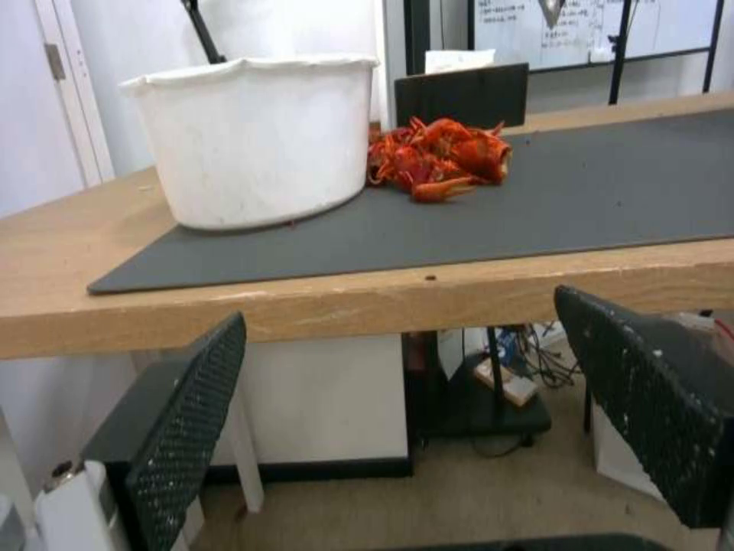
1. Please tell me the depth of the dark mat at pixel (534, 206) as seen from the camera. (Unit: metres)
0.272 metres
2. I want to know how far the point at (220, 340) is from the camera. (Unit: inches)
3.8 inches
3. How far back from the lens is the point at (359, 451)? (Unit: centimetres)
109.4 centimetres
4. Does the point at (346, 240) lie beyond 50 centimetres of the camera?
no
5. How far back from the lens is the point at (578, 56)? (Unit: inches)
88.8 inches
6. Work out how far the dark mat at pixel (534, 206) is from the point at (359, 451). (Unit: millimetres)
935 millimetres
